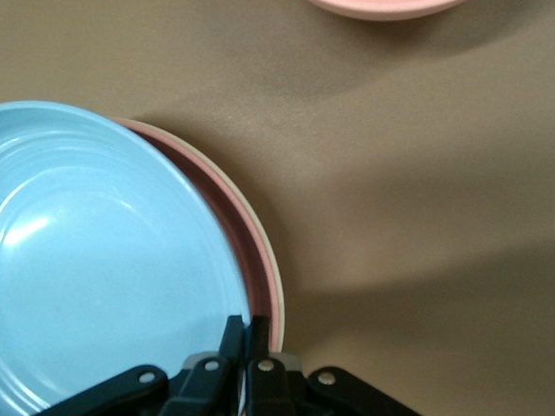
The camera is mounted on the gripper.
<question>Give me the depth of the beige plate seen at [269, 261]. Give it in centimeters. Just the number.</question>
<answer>17.1</answer>
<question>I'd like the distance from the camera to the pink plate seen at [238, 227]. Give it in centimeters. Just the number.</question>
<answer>17.2</answer>
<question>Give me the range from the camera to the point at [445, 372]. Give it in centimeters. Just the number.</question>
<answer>19.6</answer>
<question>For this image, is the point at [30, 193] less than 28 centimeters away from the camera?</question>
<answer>Yes.</answer>
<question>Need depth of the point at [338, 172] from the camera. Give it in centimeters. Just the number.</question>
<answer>19.4</answer>
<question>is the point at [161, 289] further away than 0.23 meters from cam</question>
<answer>No.</answer>
